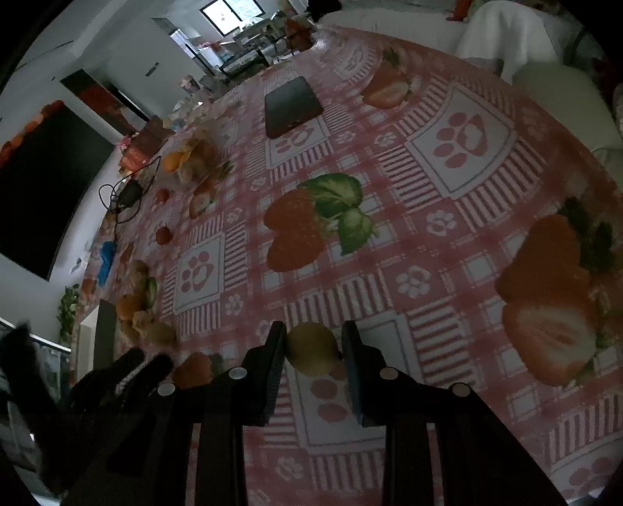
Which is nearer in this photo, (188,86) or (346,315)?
(346,315)

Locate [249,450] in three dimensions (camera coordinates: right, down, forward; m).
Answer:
(-0.044, 0.124, 0.122)

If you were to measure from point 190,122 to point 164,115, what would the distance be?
4.17m

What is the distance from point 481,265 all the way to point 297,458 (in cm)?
15.2

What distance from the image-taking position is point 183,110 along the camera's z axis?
2.548ft

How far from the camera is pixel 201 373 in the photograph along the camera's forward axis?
16.3 centimetres

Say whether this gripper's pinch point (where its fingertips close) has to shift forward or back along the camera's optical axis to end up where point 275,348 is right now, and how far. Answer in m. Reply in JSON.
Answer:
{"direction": "back", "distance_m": 0.030}

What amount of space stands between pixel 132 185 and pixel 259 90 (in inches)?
15.47

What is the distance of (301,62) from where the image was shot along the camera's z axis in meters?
0.37

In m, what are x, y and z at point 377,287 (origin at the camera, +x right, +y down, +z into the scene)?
(0.036, 0.012, 0.132)

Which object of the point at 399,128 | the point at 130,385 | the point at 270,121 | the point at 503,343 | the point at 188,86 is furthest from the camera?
the point at 188,86

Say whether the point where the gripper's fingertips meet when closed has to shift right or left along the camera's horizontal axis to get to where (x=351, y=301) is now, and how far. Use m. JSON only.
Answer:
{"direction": "right", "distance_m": 0.020}

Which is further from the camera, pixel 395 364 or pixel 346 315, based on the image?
pixel 346 315

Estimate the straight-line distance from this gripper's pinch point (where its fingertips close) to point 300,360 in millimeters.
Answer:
23

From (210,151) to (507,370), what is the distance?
0.37 m

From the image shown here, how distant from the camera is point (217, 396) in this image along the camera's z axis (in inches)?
2.60

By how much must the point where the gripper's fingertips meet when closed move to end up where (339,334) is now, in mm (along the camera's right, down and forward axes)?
(13, 2, 3)

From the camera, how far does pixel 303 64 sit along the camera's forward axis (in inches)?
14.24

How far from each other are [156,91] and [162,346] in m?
4.86

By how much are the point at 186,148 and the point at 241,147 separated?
0.321 feet

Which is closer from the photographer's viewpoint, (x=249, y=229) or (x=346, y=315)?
(x=346, y=315)

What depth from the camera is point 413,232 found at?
0.13 metres

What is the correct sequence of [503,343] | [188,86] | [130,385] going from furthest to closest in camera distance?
[188,86]
[130,385]
[503,343]

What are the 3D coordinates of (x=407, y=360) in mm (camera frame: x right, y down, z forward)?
(48, 48, 109)

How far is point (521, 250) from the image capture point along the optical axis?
0.09 metres

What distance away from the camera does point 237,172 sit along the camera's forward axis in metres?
0.26

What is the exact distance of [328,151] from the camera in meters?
0.20
